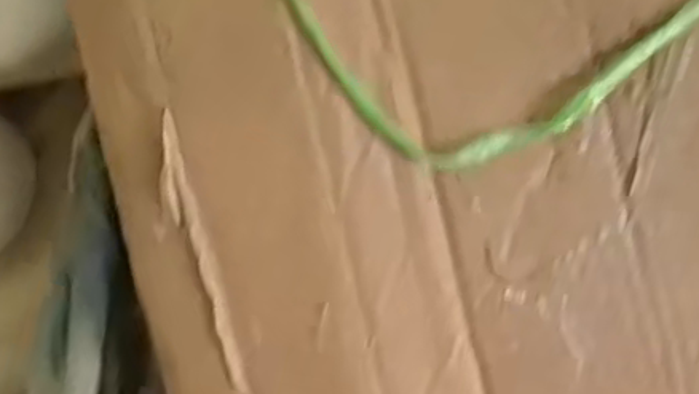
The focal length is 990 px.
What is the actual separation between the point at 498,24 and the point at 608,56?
4.2 cm

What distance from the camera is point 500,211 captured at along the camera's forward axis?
374 millimetres

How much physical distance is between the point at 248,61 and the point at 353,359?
0.116 m

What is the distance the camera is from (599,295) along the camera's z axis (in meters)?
0.380

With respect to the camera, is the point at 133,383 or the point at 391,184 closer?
the point at 391,184

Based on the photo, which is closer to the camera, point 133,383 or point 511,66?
point 511,66

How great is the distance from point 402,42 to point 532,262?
95 millimetres

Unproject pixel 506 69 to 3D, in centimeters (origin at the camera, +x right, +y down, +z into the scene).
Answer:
(5.7, -4.6, 36.8)

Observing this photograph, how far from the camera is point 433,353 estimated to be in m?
0.373

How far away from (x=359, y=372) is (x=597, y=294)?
0.095m

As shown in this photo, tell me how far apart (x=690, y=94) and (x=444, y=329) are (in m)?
0.126

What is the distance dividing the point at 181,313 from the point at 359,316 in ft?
0.218

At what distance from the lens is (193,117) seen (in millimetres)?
357

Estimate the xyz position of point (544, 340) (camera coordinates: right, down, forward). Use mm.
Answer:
(74, 54, 379)

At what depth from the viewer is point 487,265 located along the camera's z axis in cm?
37.5

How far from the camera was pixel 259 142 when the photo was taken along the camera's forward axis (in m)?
0.359

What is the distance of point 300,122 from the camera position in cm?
35.8

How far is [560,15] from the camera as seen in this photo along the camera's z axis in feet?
1.222

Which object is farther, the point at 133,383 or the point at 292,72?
the point at 133,383

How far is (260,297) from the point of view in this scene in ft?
1.190

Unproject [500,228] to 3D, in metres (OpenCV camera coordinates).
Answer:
(0.056, 0.012, 0.375)
